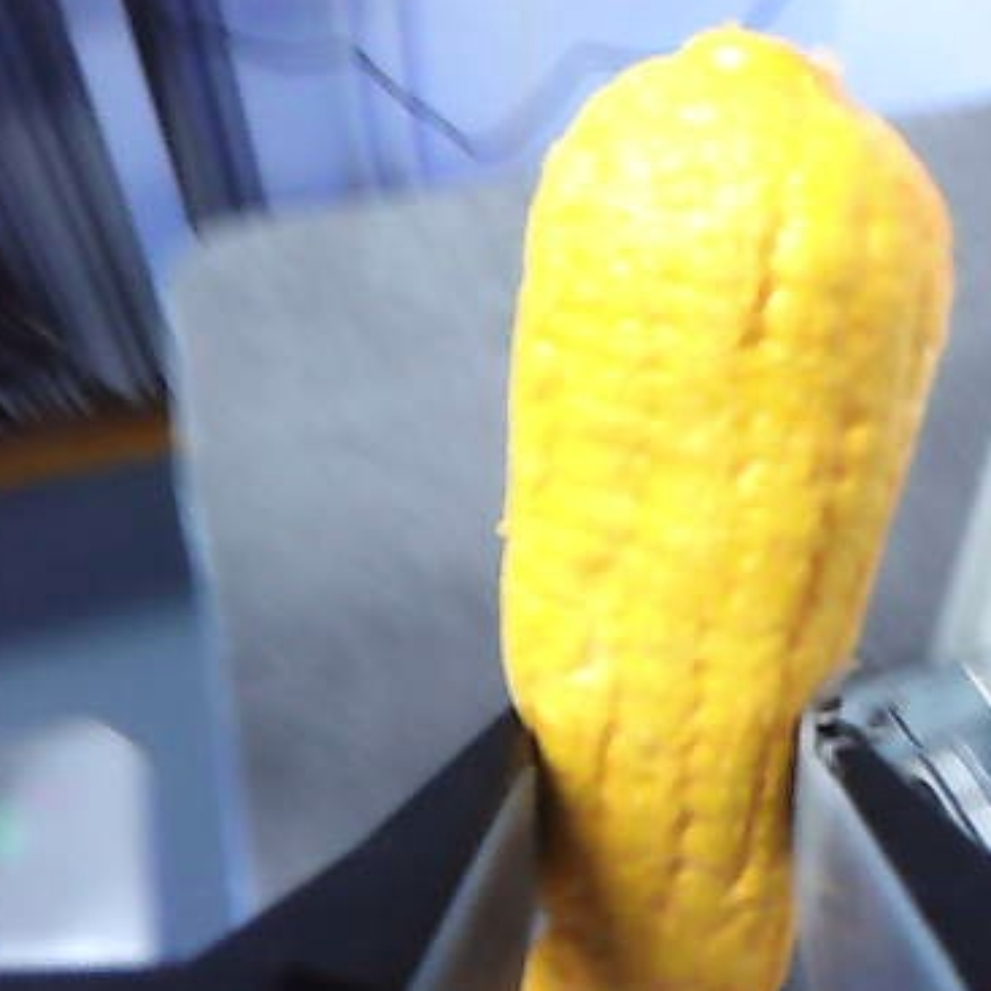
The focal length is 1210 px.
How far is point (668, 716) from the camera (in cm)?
11.4
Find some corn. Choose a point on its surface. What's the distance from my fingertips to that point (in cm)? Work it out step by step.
Where the fingertips would meet: at (671, 738), depth ≈ 13.4 cm
Corn: at (706, 538), depth ≈ 10.8 cm
Ahead = object depth - fingertip depth = 10.8 - 13.4 = -2.6 cm
Right of the fingertips ≈ 0.3 cm
Down from the fingertips ≈ -2.3 cm
Distance = sqrt(ahead^2 + right^2 + down^2) = sqrt((-2.6)^2 + 0.3^2 + (-2.3)^2) = 3.5 cm
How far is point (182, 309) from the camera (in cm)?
65.9
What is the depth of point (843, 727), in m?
0.12
